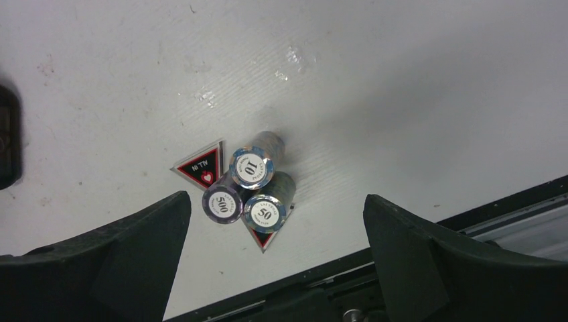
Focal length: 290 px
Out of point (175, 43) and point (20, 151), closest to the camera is point (175, 43).
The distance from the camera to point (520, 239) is 31 centimeters.
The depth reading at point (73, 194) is 37 centimeters.
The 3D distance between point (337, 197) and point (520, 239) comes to 20 centimeters.
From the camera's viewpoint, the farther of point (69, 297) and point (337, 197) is point (337, 197).
